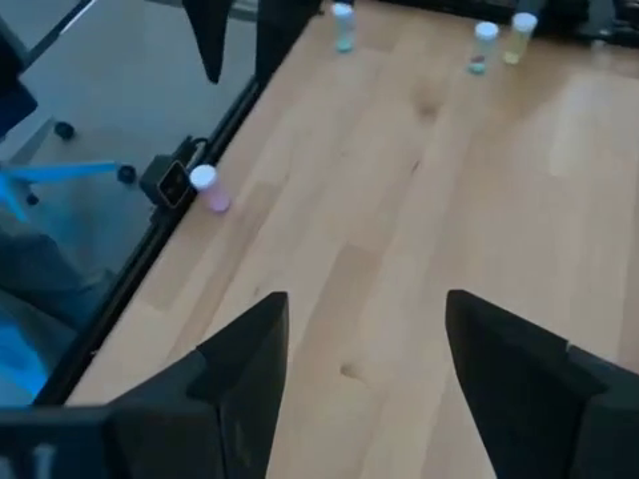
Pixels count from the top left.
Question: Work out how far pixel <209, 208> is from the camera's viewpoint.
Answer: 0.51 meters.

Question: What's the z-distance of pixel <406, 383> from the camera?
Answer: 0.40 meters.

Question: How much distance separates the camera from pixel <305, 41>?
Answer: 0.64 meters.

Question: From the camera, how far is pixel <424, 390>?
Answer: 0.39 meters.

